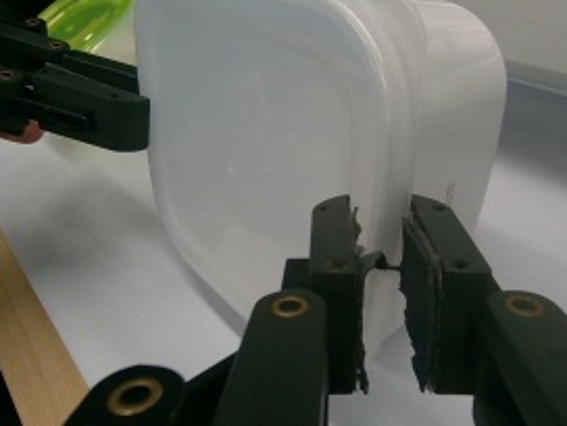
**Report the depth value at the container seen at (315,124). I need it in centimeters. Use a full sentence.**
The camera is separated from the container seen at (315,124) by 12.1 cm.

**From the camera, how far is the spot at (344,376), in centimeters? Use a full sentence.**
The spot at (344,376) sits 7.7 cm from the camera.

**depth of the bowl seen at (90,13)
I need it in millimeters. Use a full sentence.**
The bowl seen at (90,13) has a depth from the camera of 337 mm.

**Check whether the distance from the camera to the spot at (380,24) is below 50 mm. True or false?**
False.

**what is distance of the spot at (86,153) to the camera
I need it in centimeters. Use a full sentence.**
The spot at (86,153) is at a depth of 33.9 cm.

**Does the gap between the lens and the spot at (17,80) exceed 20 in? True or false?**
False.

